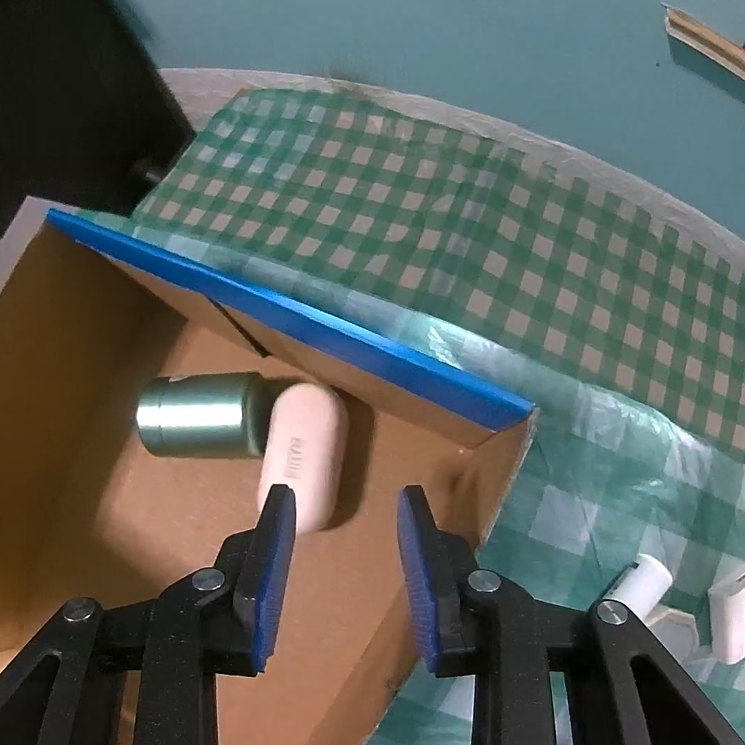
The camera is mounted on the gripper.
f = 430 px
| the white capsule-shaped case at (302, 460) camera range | 20.1 centimetres |
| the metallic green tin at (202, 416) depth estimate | 19.8 centimetres |
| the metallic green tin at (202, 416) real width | 4.1 centimetres |
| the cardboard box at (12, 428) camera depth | 19.1 centimetres |
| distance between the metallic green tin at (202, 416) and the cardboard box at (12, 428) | 12.0 centimetres |
